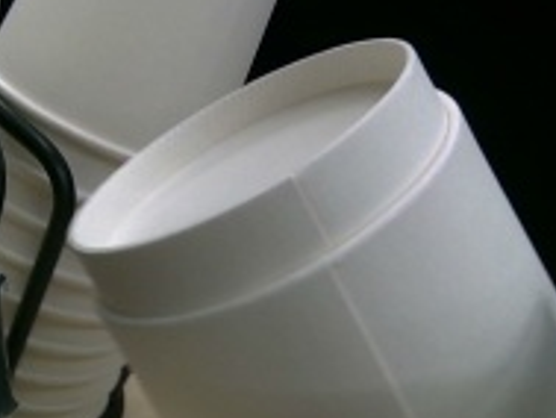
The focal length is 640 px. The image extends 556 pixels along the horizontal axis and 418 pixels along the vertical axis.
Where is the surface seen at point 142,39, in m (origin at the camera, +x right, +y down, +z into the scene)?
(-0.039, -0.048, 0.184)

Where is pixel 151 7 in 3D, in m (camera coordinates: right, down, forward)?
(-0.036, -0.057, 0.182)

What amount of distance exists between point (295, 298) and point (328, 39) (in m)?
1.319

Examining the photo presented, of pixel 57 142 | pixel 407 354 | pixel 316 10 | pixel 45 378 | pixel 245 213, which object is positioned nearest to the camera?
pixel 245 213

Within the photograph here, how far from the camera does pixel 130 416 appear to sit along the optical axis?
0.290 m

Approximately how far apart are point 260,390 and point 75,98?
0.417ft

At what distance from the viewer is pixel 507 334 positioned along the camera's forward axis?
94 millimetres

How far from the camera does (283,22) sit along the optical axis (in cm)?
139.6

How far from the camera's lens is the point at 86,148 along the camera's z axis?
188 mm

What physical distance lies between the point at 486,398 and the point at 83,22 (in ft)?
0.491

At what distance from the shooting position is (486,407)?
9.6cm

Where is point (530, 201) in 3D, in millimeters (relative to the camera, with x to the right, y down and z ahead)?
(453, -12, 1184)

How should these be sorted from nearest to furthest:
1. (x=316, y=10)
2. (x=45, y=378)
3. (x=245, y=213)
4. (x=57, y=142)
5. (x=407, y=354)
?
(x=245, y=213)
(x=407, y=354)
(x=57, y=142)
(x=45, y=378)
(x=316, y=10)

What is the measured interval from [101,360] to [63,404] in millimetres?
21

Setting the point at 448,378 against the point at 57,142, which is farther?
the point at 57,142

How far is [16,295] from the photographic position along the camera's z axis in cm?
19.8

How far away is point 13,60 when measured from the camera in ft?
0.628

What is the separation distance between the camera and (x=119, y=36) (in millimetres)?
184

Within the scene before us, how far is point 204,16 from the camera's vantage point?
188mm

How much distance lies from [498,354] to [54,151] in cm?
13.4

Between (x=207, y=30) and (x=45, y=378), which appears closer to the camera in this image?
(x=207, y=30)

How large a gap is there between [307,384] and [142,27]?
12.9 cm

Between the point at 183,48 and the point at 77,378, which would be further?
the point at 77,378
